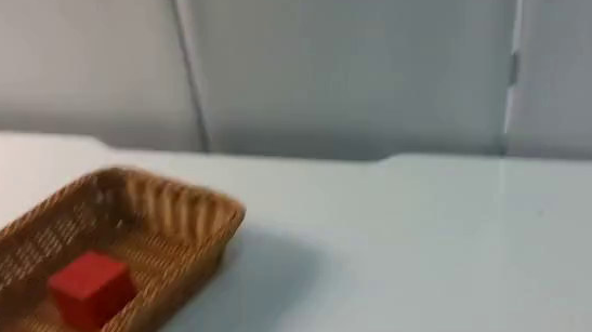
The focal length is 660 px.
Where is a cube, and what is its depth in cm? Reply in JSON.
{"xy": [90, 288], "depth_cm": 58.3}
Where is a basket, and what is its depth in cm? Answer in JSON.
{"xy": [171, 211], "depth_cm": 70.5}
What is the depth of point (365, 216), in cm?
75.3
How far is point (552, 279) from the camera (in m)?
0.658
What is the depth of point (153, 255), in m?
0.689
